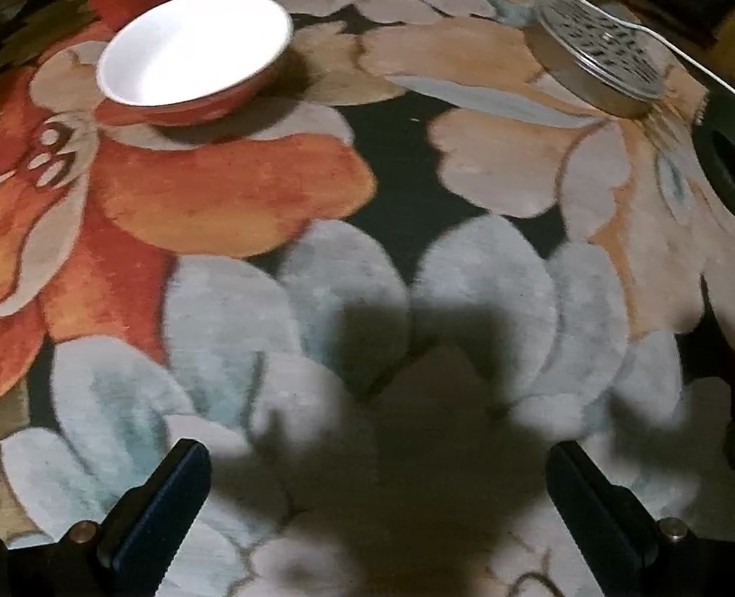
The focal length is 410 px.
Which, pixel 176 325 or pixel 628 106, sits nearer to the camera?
pixel 176 325

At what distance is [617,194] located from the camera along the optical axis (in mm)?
246

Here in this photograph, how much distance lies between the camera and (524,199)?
9.01 inches

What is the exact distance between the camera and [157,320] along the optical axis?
17.9 cm

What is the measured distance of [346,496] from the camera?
0.168 metres

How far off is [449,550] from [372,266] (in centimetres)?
14.4

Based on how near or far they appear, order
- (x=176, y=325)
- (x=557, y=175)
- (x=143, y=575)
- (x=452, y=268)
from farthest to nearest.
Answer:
(x=557, y=175), (x=452, y=268), (x=176, y=325), (x=143, y=575)

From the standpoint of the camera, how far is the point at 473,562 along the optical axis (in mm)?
164

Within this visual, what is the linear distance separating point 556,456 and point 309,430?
11.0 cm

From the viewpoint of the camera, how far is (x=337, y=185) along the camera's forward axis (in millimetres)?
214

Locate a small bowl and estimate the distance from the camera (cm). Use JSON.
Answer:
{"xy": [194, 54], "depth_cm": 20.9}

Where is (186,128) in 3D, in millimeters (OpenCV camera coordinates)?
(-108, -103, 214)

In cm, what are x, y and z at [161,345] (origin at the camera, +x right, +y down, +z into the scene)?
(-9.8, 2.1, 17.6)

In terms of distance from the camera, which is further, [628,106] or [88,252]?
[628,106]

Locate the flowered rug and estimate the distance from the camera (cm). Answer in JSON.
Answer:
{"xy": [451, 184], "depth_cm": 22.4}

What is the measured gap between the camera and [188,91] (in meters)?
0.208

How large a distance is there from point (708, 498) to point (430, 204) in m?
0.279

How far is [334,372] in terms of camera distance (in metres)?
0.184

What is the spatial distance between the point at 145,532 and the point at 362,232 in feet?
0.549
